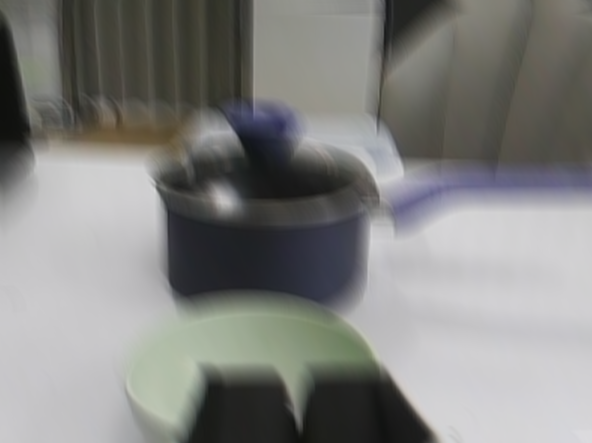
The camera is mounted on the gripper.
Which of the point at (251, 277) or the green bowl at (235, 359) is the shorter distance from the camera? green bowl at (235, 359)
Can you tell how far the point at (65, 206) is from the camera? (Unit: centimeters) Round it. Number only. 76
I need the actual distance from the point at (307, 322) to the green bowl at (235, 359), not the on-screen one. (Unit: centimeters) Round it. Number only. 5
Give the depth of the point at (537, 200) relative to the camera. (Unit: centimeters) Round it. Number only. 83
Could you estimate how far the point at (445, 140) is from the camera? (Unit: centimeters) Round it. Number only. 167
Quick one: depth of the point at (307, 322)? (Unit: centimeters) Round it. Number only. 45
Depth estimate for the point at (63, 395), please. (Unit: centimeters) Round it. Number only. 46
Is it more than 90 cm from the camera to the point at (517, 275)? no
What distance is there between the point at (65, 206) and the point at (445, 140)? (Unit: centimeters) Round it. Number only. 108
